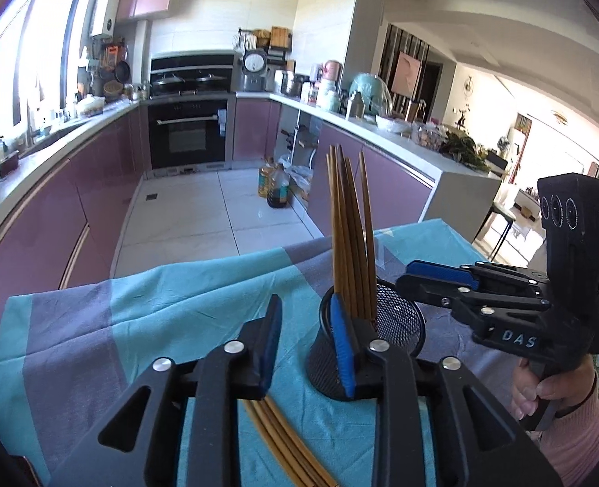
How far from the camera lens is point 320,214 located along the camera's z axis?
149.7 cm

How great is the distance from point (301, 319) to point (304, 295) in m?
0.037

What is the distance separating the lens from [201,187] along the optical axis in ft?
6.506

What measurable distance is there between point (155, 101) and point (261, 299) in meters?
2.213

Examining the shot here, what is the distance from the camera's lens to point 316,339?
228 millimetres

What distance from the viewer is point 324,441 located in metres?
0.167

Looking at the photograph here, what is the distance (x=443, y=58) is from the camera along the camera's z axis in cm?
282.2

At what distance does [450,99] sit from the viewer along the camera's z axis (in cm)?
328.1

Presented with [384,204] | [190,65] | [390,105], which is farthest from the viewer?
[190,65]

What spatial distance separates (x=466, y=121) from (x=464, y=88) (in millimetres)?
723

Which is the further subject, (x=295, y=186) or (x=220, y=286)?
(x=295, y=186)

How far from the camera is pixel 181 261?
1298mm

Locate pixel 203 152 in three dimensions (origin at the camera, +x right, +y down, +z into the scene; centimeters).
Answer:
(-92.7, -87.4, 208.8)

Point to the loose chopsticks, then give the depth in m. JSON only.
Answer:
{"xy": [287, 441], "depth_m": 0.162}

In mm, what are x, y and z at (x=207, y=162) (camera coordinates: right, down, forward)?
(-906, -796, 2167)

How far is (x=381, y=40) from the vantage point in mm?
2345

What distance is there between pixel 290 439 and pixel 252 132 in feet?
7.849

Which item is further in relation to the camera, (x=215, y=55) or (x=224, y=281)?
(x=215, y=55)
